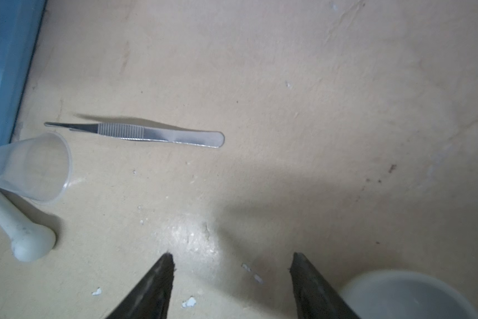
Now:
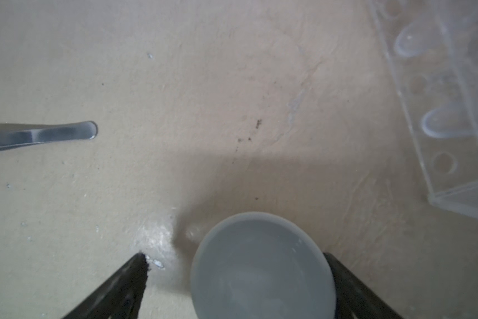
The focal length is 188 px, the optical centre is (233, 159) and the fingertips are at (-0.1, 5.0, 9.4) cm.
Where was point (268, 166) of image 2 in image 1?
[397, 213]
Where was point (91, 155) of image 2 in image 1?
[213, 162]
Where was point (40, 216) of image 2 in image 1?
[155, 205]
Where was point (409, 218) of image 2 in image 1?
out of view
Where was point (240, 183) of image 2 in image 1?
[361, 223]
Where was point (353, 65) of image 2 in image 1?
out of view
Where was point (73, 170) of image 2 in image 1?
[194, 171]
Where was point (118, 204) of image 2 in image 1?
[229, 212]
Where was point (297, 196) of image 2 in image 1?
[427, 252]
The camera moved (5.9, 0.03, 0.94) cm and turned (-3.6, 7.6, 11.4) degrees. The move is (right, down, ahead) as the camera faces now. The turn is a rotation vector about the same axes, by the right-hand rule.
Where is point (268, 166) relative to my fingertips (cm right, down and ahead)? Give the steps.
Same point in image 1: (397, 213)
Lens distortion: small
Without the rotation = (397, 213) rotated by (3.6, -7.6, -11.4) degrees = (361, 168)
Disparity in x = 361 - 268 = 93 px
Pixels from centre = 361 - 233 = 128 px
Depth = (focal length * move right - pixels from centre * move ahead) / disparity = (188 * 5.9 - 128 * 0.94) / 93 = (1109.2 - 120.32) / 93 = 988.88 / 93 = 10.6 cm
Right of the camera = (x - centre x) * depth / focal length = (268 - 233) * 10.6 / 188 = 2.0 cm
Down from the camera = (y - centre y) * depth / focal length = (166 - 159) * 10.6 / 188 = 0.4 cm
From the fingertips = (right, down, depth) - fingertips = (2.0, 0.4, 10.6) - (-0.1, 5.0, 9.4) = (2.1, -4.6, 1.2) cm
Would the fingertips close on that exact spot? no
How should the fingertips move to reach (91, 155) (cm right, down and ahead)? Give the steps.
Same point in image 1: (213, 162)
Lens distortion: small
Without the rotation = (213, 162) rotated by (3.6, -7.6, -11.4) degrees = (187, 157)
Disparity in x = 187 - 91 = 96 px
Pixels from centre = 187 - 233 = -46 px
Depth = (focal length * move right - pixels from centre * move ahead) / disparity = (188 * 5.9 - (-46) * 0.94) / 96 = (1109.2 - (-43.24)) / 96 = 1152.44 / 96 = 12.0 cm
Right of the camera = (x - centre x) * depth / focal length = (91 - 233) * 12.0 / 188 = -9.1 cm
Down from the camera = (y - centre y) * depth / focal length = (155 - 159) * 12.0 / 188 = -0.3 cm
From the fingertips = (right, down, depth) - fingertips = (-9.1, -0.3, 12.0) - (-0.1, 5.0, 9.4) = (-9.0, -5.3, 2.6) cm
Would the fingertips close on that exact spot? no
